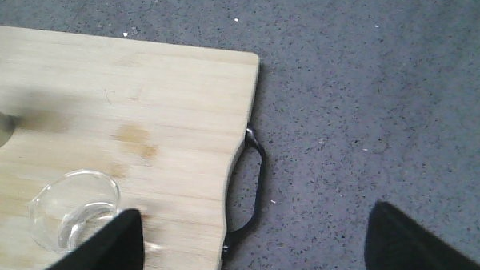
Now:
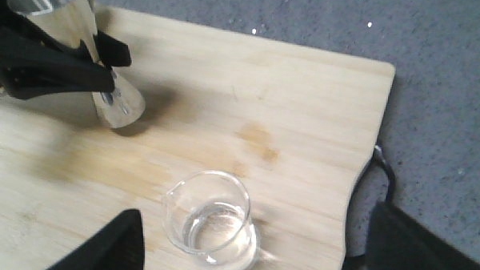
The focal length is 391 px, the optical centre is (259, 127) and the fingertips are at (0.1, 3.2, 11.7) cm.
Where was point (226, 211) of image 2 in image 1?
[106, 211]
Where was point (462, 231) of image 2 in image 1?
[325, 192]
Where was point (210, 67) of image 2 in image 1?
[79, 74]
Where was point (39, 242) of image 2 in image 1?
out of view
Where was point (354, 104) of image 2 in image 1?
[225, 93]
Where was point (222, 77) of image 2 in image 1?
[93, 82]
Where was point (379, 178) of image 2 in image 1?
[254, 158]
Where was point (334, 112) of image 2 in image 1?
[208, 103]
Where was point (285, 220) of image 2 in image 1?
[167, 210]
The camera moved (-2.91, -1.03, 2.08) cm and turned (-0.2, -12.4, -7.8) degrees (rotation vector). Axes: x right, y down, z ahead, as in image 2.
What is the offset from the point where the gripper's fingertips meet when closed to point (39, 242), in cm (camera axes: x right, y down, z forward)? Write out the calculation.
Same point in image 1: out of view, so can't triangulate
Depth by eye ≈ 27.8 cm
Right of the camera ≈ -15.4 cm
Down from the camera ≈ 8.1 cm
From the fingertips = (right, down, depth) - fingertips = (-15.4, 8.1, 27.8) - (0.1, 3.2, 11.7) = (-15.5, 4.9, 16.1) cm
If I closed now, would that point be between the fingertips? no
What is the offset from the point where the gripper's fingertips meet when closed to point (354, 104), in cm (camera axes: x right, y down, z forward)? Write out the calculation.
Same point in image 1: (225, 93)
Lens distortion: small
Corrected for the turn = (225, 93) rotated by (0.2, 12.4, 7.8) degrees = (315, 93)
Parallax in x = 315 - 354 = -39 px
Pixels from centre = 315 - 259 = 56 px
Depth = (focal length × move right - pixels from centre × move ahead) / parallax = (391 × (-2.91) - 56 × 2.08) / (-39) = (-1137.81 - 116.48) / (-39) = -1254.29 / (-39) = 32.2 cm
Right of the camera = (x - centre x) × depth / focal length = (354 - 259) × 32.2 / 391 = 7.8 cm
Down from the camera = (y - centre y) × depth / focal length = (104 - 127) × 32.2 / 391 = -1.9 cm
From the fingertips = (right, down, depth) - fingertips = (7.8, -1.9, 32.2) - (0.1, 3.2, 11.7) = (7.7, -5.1, 20.5) cm
If I closed now, would that point be between the fingertips? no
